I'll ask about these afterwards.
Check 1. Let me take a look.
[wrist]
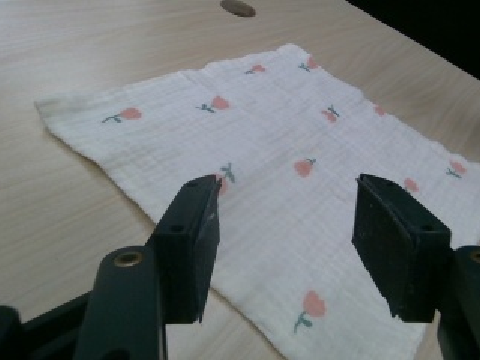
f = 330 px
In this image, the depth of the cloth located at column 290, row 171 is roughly 25.8 cm.
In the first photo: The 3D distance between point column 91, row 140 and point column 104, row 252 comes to 9.0 cm.
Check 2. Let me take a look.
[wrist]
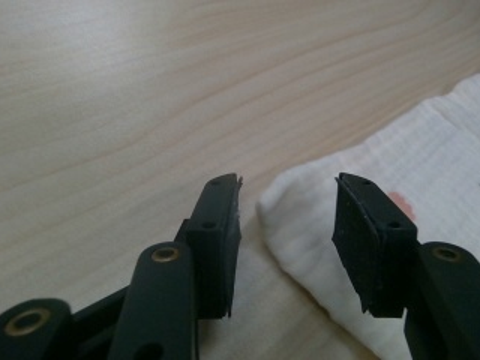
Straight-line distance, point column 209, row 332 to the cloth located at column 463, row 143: 15.8 cm.
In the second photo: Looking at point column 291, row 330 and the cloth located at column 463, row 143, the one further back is the cloth located at column 463, row 143.
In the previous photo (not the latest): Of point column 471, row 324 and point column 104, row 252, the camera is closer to point column 471, row 324.
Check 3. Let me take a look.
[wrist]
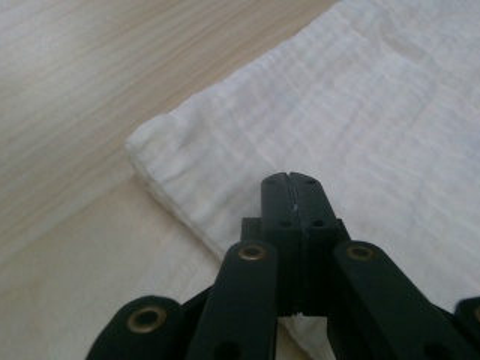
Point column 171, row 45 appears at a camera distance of 15.7 cm.
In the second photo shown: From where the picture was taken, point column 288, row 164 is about 13.4 cm away.
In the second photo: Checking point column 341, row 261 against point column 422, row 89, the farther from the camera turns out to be point column 422, row 89.
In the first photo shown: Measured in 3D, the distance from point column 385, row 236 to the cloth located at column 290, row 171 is 17.9 cm.
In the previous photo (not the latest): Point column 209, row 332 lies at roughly 9.6 cm from the camera.
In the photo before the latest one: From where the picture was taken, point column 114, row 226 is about 10.6 cm away.
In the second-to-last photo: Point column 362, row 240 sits 7.6 cm from the camera.
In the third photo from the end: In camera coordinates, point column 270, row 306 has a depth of 18.4 cm.
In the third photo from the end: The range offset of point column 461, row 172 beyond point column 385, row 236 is 23.0 cm.
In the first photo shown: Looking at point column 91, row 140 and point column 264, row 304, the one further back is point column 91, row 140.
